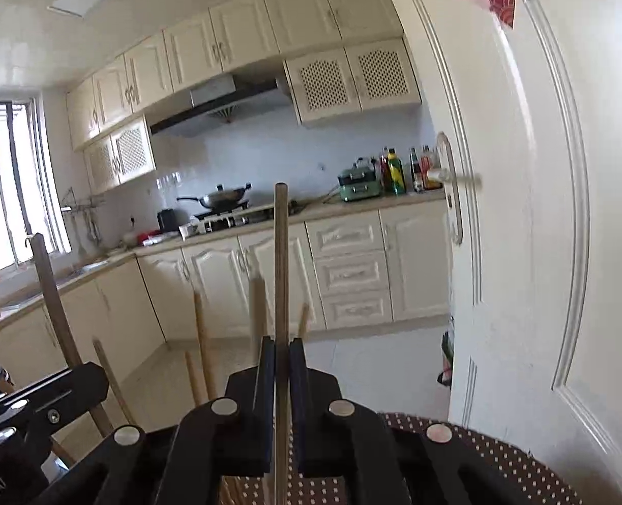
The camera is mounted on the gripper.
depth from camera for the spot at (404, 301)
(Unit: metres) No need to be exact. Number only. 1.5
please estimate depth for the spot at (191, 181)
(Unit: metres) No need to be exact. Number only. 2.0
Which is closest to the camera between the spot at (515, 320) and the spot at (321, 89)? spot at (515, 320)
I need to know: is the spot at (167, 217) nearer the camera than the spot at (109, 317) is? no
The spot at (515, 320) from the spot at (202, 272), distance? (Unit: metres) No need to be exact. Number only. 1.5
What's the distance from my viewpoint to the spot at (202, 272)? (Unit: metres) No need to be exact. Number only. 1.6
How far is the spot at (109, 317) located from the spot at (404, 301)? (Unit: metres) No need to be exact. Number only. 1.5
